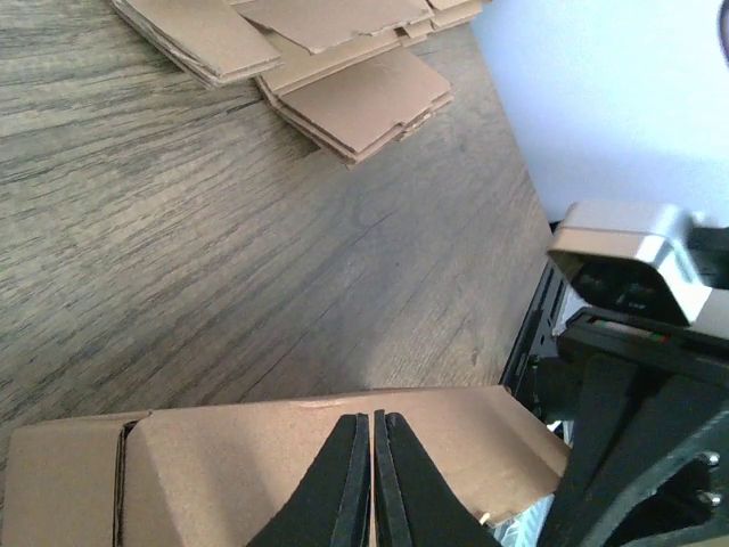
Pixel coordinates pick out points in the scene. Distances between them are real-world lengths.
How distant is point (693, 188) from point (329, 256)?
53.6cm

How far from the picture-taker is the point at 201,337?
203 mm

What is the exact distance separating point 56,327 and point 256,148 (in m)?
0.136

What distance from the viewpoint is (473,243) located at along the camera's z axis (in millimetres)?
434

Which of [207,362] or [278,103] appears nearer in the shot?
[207,362]

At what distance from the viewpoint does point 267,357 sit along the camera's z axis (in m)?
0.229

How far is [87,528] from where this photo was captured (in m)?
0.092

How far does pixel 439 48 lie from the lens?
457mm

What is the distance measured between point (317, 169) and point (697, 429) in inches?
9.11

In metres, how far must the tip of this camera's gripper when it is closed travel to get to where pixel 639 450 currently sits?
0.108

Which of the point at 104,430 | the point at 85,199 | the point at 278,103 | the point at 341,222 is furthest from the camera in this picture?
the point at 341,222

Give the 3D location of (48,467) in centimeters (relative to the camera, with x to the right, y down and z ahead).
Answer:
(-8.3, 4.9, 11.4)

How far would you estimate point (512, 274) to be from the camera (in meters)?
0.492

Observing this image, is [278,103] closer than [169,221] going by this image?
No

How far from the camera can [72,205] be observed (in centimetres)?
17.3

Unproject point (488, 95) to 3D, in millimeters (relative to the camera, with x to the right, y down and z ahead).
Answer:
(145, -221, 540)

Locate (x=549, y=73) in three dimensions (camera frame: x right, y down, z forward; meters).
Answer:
(0.236, -0.267, 0.579)

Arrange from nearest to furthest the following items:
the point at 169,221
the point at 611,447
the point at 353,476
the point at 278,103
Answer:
the point at 353,476
the point at 611,447
the point at 169,221
the point at 278,103

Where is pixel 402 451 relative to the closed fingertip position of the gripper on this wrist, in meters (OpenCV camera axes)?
(0.005, -0.006, -0.022)

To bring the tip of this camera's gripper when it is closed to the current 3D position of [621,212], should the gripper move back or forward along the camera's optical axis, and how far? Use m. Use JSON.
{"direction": "forward", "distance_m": 0.050}

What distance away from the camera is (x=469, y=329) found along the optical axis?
1.297ft

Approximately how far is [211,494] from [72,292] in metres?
0.124

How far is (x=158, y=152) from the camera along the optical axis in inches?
8.07

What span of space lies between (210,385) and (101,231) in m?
0.080

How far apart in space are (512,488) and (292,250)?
0.164 metres

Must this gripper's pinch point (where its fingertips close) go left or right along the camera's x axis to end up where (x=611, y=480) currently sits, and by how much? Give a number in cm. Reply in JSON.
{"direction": "right", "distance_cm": 8.0}

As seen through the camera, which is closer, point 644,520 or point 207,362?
point 644,520
